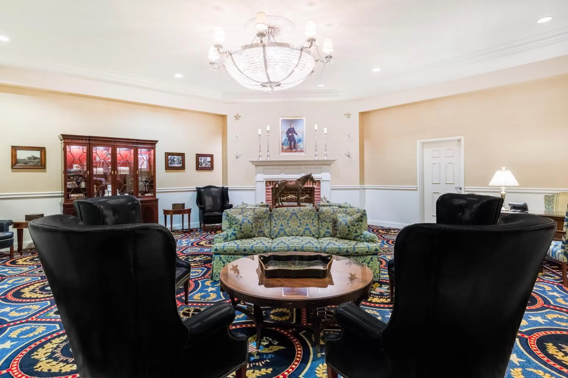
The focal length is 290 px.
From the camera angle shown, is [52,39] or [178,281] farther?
[52,39]

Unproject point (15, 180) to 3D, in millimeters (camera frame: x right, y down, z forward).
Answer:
(-4551, -146, 4961)

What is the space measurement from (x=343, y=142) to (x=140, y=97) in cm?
458

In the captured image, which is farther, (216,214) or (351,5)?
(216,214)

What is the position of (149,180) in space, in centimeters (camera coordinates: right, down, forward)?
(-278, -17, 604)

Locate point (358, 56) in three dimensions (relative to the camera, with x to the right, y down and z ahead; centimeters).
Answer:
(126, -224, 493)

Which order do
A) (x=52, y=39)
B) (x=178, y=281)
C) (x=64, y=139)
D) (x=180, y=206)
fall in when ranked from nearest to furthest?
1. (x=178, y=281)
2. (x=52, y=39)
3. (x=64, y=139)
4. (x=180, y=206)

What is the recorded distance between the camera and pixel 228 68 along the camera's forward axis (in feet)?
12.6

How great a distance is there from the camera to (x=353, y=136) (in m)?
7.01

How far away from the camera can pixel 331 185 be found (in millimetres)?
7004

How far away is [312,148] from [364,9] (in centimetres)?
373

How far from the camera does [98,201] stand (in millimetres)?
2625

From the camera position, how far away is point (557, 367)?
1814 mm

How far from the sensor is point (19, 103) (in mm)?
4996

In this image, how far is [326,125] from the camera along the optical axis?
7.02 metres

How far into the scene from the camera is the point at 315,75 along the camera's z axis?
588 cm

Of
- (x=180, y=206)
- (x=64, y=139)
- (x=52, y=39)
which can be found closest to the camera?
(x=52, y=39)

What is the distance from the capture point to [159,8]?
3.40 m

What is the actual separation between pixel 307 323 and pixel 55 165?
17.8ft

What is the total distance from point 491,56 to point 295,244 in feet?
15.4

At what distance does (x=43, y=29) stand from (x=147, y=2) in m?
1.73

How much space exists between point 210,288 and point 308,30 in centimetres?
303

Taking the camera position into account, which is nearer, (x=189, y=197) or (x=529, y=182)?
(x=529, y=182)
